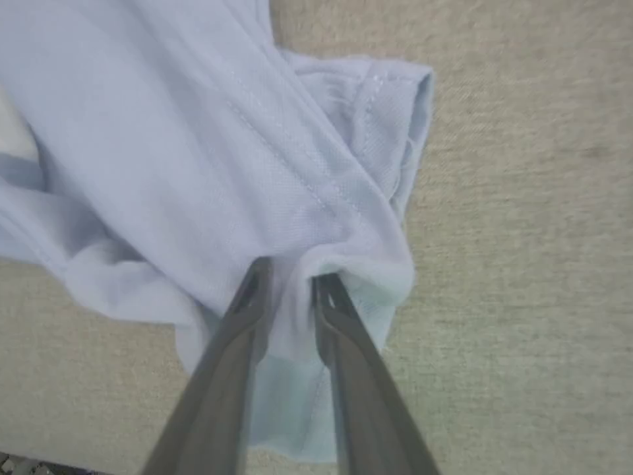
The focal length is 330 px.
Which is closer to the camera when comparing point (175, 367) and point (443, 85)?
point (443, 85)

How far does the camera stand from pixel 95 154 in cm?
12.2

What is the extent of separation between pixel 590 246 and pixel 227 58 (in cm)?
12.6

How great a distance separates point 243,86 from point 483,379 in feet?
0.41

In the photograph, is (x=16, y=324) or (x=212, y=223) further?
(x=16, y=324)

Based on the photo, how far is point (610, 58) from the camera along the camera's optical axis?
0.10 meters

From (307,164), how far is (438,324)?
6.7 centimetres

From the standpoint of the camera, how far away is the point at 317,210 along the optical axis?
111 mm

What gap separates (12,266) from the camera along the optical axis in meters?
0.14

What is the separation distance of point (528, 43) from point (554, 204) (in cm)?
4.9

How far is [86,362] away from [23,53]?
0.452 feet

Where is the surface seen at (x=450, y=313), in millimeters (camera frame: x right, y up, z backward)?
(42, -24, -108)

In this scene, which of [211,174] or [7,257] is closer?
[211,174]

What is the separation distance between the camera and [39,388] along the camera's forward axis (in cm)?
14.1

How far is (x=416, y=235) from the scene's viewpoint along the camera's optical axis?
0.11 m

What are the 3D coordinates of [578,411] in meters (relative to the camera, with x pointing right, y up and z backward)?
(0.083, -0.055, -0.109)

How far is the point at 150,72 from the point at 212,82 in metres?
0.03

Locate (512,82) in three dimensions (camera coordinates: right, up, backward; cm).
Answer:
(5.9, 4.7, -10.3)

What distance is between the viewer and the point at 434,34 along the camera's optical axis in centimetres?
10.5

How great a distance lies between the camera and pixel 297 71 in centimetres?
10.9

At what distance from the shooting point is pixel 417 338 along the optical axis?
0.11 metres
